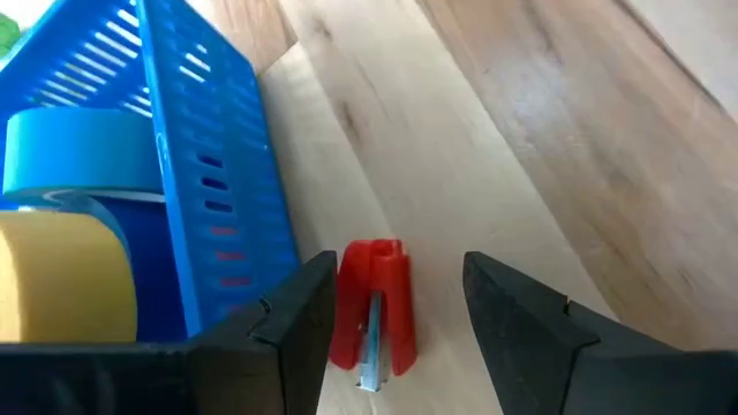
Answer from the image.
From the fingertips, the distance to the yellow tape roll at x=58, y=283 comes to eighty-six millimetres.
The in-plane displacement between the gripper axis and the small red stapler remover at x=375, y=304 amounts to nine millimetres to the left and nine millimetres down.
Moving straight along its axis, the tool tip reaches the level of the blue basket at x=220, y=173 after ten millimetres.
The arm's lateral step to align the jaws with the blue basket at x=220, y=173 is fifty-four millimetres to the left.
